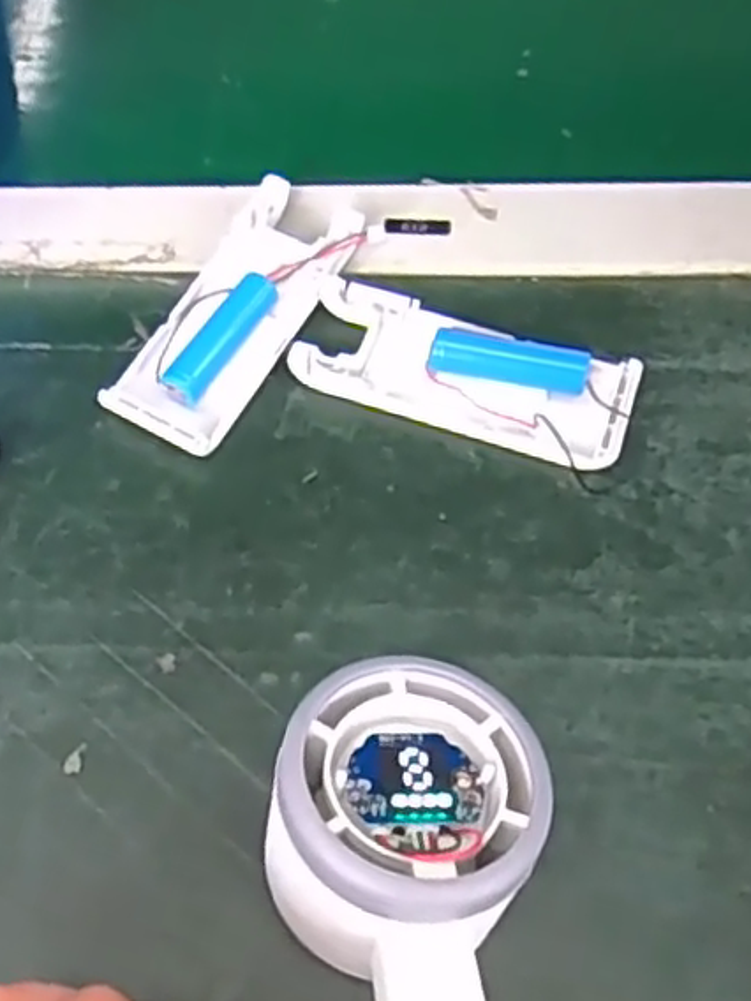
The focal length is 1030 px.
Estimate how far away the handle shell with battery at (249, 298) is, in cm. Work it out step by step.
Endpoints: (348, 208), (169, 444)
Actual size ~ 9.9 cm
Apparent size = sqrt((348 - 169)**2 + (444 - 208)**2) = 296 px
Distance from the camera = focal length * actual size / apparent size = 1030 * 9.9 / 296 = 34.4 cm
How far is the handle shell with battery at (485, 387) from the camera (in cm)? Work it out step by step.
Endpoints: (290, 347), (625, 438)
Actual size ~ 11.2 cm
Apparent size = sqrt((625 - 290)**2 + (438 - 347)**2) = 347 px
Distance from the camera = focal length * actual size / apparent size = 1030 * 11.2 / 347 = 33.2 cm
